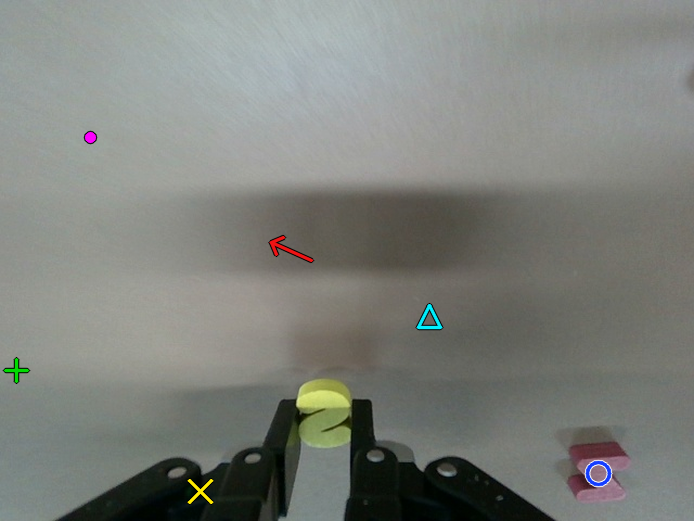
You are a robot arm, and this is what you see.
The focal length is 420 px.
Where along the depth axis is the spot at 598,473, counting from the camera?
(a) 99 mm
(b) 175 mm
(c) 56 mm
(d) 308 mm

b

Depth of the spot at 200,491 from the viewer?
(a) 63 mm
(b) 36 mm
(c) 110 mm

c

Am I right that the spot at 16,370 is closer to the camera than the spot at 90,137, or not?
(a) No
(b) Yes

a

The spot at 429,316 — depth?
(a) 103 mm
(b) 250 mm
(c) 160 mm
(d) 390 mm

c

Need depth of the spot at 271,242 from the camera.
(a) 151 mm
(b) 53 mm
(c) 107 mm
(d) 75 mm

a

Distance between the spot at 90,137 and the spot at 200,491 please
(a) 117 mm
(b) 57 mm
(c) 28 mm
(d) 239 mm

a

